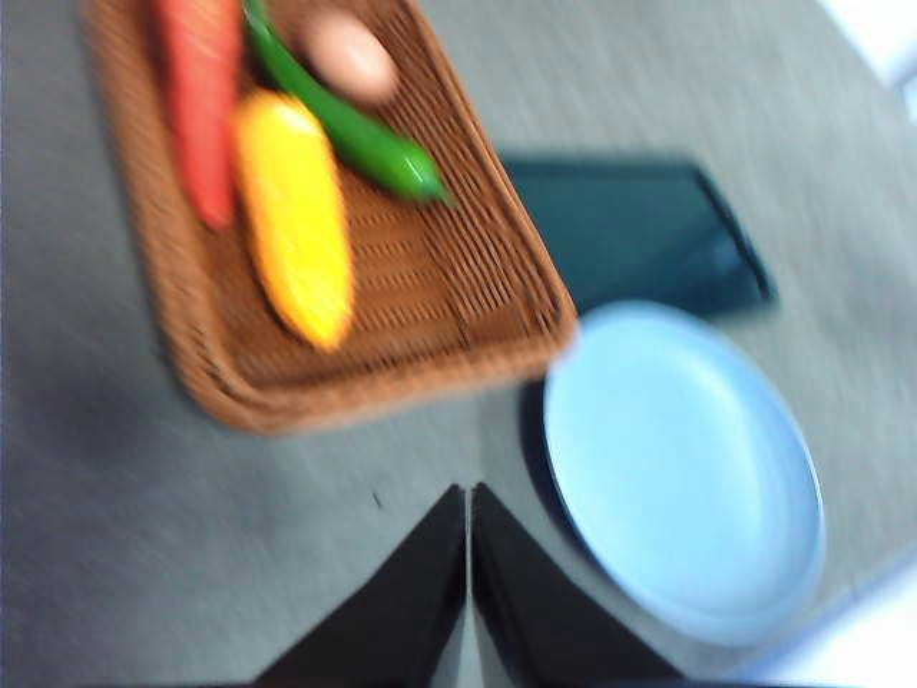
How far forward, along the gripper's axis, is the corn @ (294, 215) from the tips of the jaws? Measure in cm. Approx. 21cm.
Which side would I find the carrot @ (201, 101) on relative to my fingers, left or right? Left.
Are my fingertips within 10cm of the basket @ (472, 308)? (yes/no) No.
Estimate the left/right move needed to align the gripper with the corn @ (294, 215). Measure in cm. Left: 8cm.
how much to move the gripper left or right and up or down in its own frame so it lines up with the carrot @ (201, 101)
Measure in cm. Left: 14cm, then up: 7cm.
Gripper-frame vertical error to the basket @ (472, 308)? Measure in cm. Down: 4cm.
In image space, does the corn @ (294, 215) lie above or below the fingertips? Above.
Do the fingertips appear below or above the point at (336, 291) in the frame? Below.
